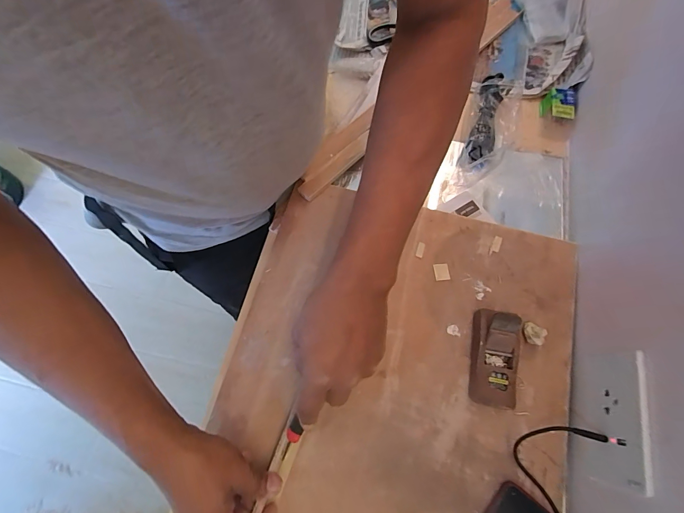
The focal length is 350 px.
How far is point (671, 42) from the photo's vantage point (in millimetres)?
383

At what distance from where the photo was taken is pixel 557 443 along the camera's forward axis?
379mm

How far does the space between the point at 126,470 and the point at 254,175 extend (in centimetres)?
121.2

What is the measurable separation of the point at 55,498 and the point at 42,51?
4.832ft

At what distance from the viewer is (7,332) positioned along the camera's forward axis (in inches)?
10.01

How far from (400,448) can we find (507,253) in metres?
0.276

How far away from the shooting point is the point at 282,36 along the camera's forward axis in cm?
22.5

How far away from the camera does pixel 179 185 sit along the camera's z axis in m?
0.287

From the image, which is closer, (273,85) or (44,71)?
(44,71)

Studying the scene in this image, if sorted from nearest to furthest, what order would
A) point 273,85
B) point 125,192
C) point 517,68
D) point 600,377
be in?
point 273,85 < point 125,192 < point 600,377 < point 517,68

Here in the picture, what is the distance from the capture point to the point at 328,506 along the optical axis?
1.206 ft

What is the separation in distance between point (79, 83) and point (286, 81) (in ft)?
0.421

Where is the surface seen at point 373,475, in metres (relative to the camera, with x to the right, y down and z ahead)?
(0.034, 0.238, 0.377)

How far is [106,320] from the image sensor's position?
304 mm

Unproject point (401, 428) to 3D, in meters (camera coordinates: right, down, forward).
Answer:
(0.068, 0.196, 0.395)

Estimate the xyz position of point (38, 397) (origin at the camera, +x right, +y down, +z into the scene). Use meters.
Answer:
(-1.037, 0.482, 1.185)

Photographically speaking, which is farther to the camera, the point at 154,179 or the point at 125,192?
the point at 125,192

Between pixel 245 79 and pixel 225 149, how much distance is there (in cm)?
6.0

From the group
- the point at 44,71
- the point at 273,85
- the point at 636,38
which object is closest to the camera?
the point at 44,71

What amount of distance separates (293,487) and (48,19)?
1.397 ft

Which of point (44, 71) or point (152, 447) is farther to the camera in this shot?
point (152, 447)

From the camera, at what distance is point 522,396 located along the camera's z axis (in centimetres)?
40.2

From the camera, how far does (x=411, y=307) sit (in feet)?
1.442
